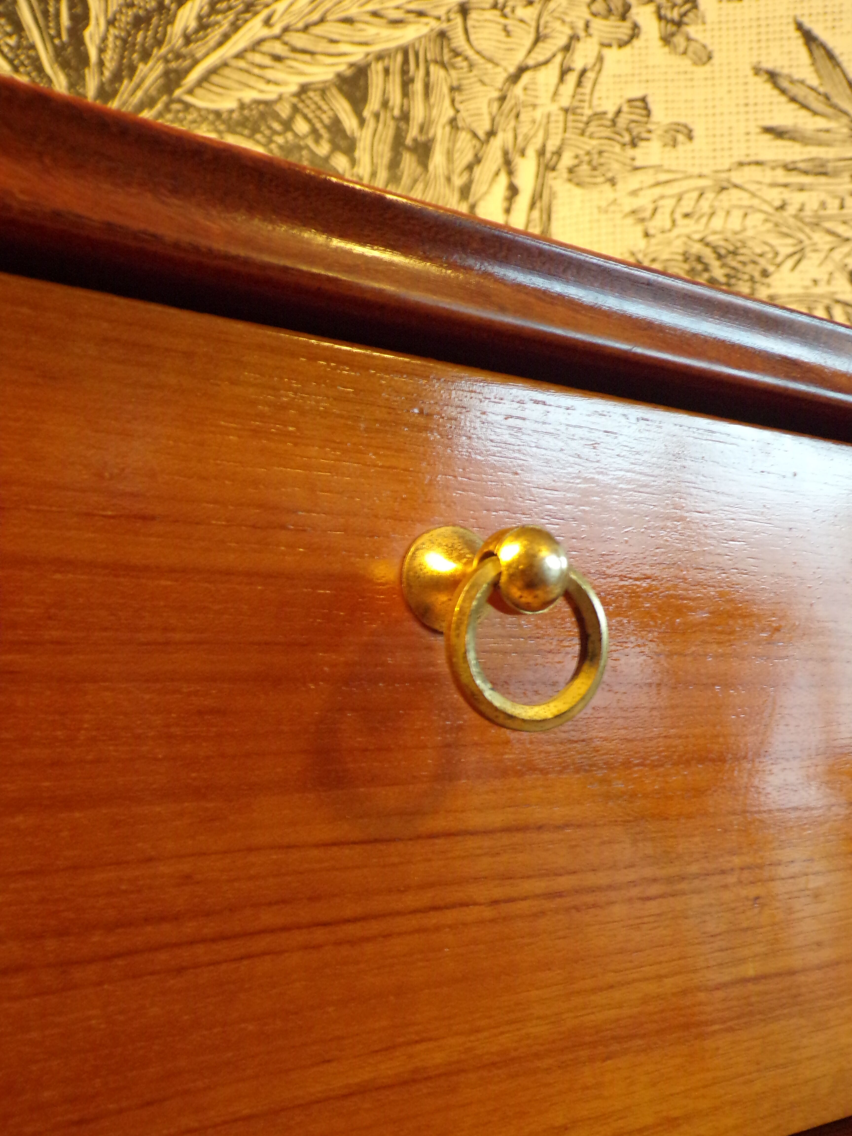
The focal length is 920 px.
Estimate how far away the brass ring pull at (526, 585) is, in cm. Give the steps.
Opposite edges: (410, 609), (604, 610)
Real size ≈ 3.9 cm
Size in the image = sqrt((604 - 410)^2 + (610 - 609)^2) = 194 px
Depth = focal length * real size / size in the image = 920 * 3.9 / 194 = 18.5 cm
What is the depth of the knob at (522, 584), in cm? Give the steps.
Opposite edges: (410, 609), (603, 609)
Real size ≈ 3.9 cm
Size in the image = 603 - 410 = 193 px
Depth = focal length * real size / size in the image = 920 * 3.9 / 193 = 18.6 cm
